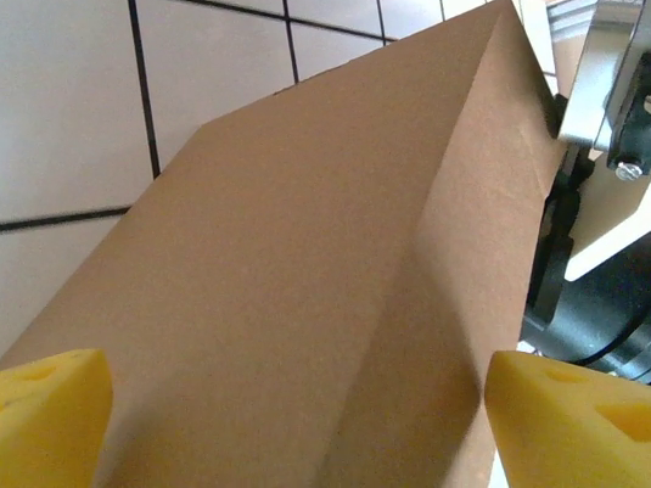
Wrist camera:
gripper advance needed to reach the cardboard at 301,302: 6 mm
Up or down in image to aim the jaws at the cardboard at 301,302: up
